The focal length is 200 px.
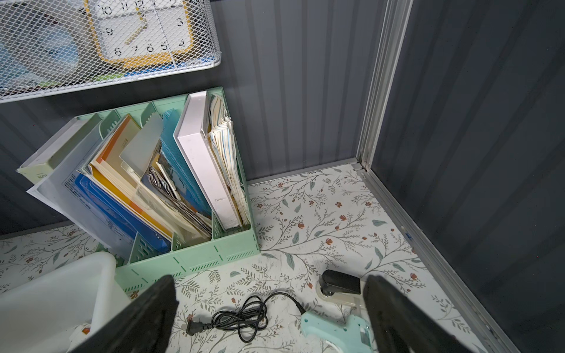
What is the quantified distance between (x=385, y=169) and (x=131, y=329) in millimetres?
642

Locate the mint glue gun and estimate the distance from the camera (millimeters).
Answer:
(332, 334), 322 millimeters

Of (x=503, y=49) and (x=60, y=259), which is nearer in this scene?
(x=503, y=49)

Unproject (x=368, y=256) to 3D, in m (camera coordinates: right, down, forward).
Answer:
(0.205, 0.169, 0.427)

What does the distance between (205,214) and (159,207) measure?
10.7 centimetres

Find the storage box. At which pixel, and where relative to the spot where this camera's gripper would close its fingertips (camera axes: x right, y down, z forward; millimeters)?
(55,284), offset (-400, 140, 265)

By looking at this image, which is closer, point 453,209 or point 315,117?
point 453,209

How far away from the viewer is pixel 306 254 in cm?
44.7

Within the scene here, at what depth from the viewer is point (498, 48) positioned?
26.4 centimetres

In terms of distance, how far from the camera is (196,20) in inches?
12.48

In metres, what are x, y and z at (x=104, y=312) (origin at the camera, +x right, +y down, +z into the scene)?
(-0.256, 0.198, 0.299)

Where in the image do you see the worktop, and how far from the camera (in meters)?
[320,214], 0.520 meters

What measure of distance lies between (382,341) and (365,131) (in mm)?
606

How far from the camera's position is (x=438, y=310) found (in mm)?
346

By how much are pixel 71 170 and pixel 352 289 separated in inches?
20.70

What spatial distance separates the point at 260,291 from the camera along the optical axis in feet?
1.328

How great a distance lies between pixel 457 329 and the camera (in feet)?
1.074

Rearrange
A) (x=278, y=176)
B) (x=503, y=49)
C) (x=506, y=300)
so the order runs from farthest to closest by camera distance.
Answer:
1. (x=278, y=176)
2. (x=506, y=300)
3. (x=503, y=49)

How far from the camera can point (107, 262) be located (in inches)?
13.72

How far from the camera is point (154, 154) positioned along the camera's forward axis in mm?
378
